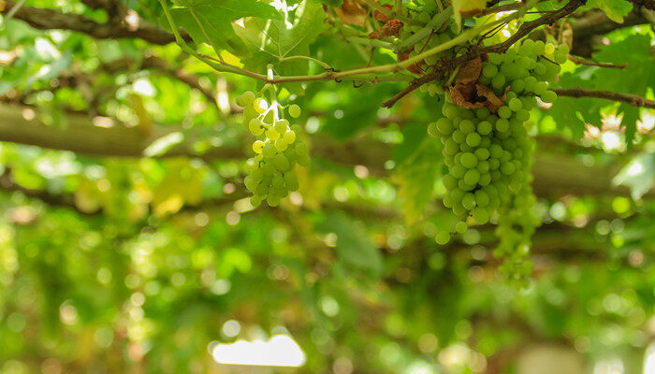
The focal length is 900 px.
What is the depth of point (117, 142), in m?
1.67
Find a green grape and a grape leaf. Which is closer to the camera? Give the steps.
Green grape: at (271, 151), depth ≈ 86.7 cm
Grape leaf: at (418, 178), depth ≈ 135.9 cm
Compare the depths: 86.7 < 135.9
Closer to the camera: green grape
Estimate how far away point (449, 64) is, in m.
0.87
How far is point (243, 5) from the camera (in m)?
0.93
